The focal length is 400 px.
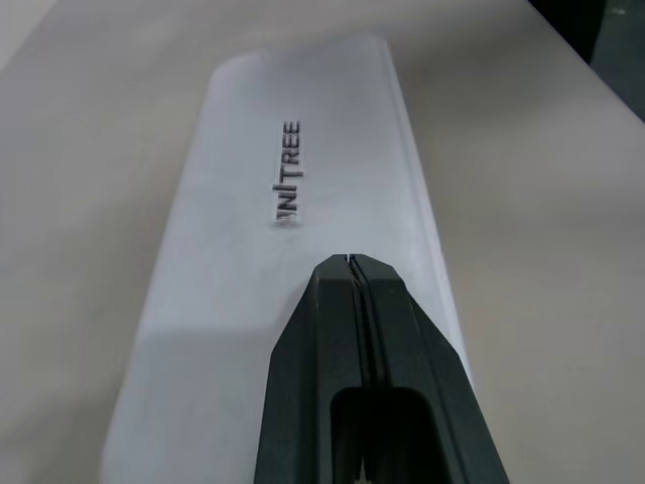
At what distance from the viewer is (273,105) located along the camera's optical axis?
14.2 centimetres

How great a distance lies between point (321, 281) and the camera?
74mm

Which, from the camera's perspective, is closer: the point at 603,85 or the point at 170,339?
the point at 170,339

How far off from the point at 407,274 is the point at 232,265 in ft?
0.152

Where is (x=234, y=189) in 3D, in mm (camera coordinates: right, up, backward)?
(-27, 17, -121)

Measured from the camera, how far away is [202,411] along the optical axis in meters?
0.086

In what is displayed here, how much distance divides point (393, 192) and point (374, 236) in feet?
0.057

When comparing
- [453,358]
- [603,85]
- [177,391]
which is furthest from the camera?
[603,85]

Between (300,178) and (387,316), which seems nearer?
(387,316)

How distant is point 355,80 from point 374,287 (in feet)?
0.331

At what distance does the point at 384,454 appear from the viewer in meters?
0.062

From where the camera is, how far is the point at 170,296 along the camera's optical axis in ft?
0.340

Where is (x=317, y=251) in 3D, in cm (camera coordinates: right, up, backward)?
(-0.1, -0.2, -10.5)

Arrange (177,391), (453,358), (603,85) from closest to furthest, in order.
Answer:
1. (453,358)
2. (177,391)
3. (603,85)

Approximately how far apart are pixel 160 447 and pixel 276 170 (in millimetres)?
80

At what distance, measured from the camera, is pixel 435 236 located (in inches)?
4.38

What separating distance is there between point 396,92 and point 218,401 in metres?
0.118

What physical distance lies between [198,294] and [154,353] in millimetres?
17

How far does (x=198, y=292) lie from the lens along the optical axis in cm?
10.3

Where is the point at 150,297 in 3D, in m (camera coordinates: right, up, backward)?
(-0.046, -0.015, -0.106)

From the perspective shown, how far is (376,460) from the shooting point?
0.063 metres

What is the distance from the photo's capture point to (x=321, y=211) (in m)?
0.114
